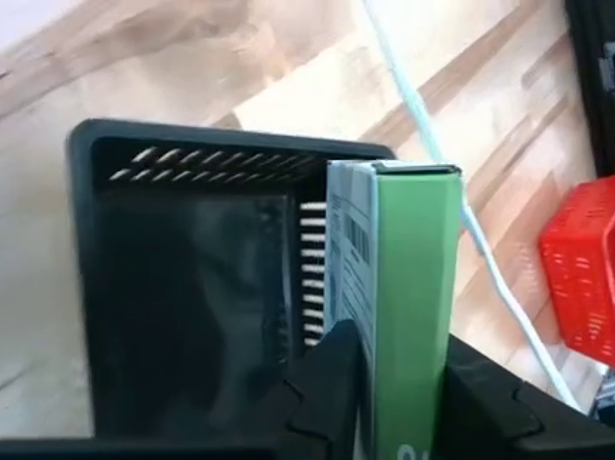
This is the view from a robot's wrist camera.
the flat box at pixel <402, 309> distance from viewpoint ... 7 centimeters
